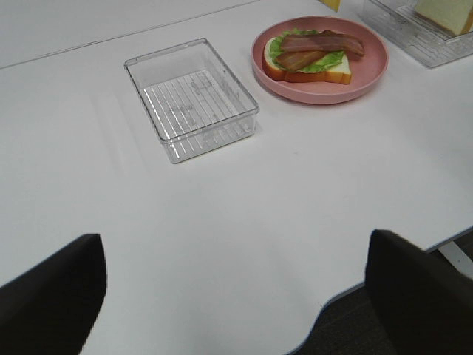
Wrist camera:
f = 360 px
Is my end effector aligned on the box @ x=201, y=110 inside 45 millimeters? No
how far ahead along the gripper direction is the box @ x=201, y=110 0.429 meters
